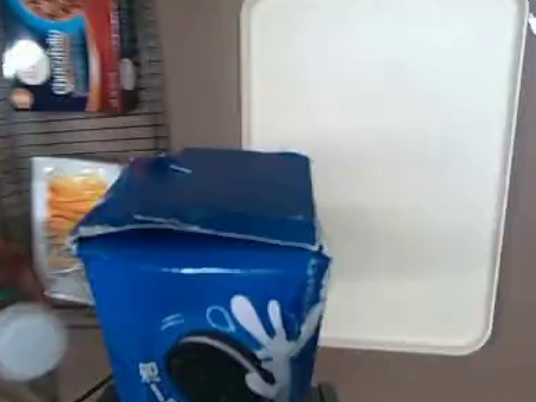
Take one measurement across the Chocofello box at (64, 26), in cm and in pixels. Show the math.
Actual size ≈ 12.4 cm
Edge pixels: (3, 29), (133, 23)
Apparent size = sqrt((133 - 3)^2 + (29 - 23)^2) = 130 px
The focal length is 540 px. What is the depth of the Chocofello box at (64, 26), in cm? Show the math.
Depth = focal length * actual size / apparent size = 540 * 12.4 / 130 = 51.5 cm
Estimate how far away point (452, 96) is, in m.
0.516
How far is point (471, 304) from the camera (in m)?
0.566
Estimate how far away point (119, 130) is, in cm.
58.4
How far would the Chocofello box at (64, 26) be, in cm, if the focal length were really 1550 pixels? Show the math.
Depth = focal length * actual size / apparent size = 1550 * 12.4 / 130 = 147.8 cm
